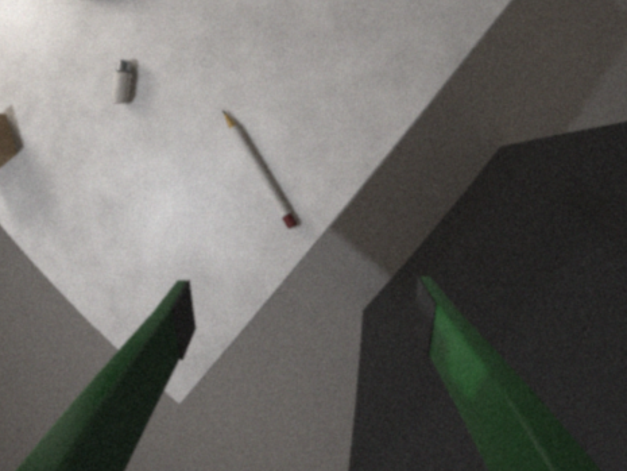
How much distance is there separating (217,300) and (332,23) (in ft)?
0.955

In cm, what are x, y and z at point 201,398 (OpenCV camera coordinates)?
(-40.6, 59.9, 147.6)

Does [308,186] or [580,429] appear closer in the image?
[580,429]

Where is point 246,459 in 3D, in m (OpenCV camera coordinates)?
(-0.251, 0.855, 1.492)

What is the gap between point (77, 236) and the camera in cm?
43.7

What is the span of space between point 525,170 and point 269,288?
2.270 feet

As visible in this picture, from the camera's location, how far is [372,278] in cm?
133.3

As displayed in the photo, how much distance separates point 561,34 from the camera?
1.142m

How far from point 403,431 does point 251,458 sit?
3.856 ft

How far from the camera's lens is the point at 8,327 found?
157.5 centimetres

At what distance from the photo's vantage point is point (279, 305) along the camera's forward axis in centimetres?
138.5

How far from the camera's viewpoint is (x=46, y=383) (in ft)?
5.202

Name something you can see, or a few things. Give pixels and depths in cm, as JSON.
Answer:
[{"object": "plug", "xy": [122, 82], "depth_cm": 38.9}, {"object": "pen", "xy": [260, 173], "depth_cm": 39.1}]

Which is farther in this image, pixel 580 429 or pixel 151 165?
pixel 151 165

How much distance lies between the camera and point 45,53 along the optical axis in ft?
1.357

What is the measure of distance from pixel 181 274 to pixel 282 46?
24.6 centimetres

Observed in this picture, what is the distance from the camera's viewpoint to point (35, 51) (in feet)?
1.362
